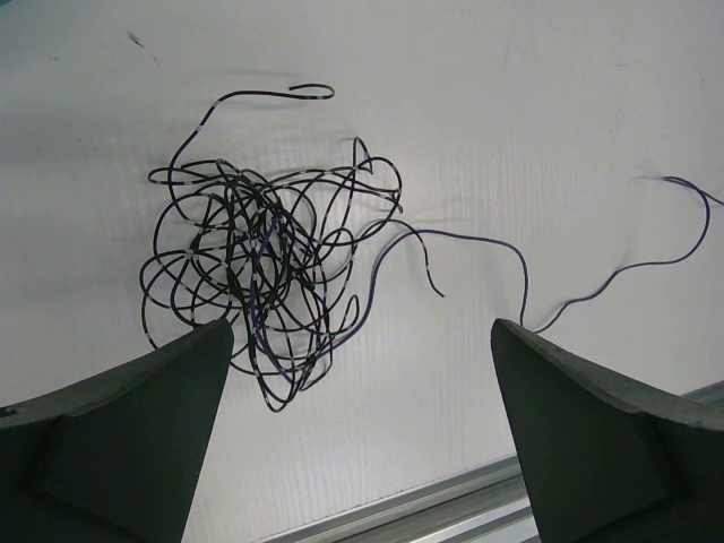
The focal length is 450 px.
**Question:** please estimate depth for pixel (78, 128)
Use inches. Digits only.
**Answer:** 7.8

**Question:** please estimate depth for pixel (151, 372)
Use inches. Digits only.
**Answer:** 3.9

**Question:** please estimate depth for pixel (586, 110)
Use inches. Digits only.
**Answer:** 11.3

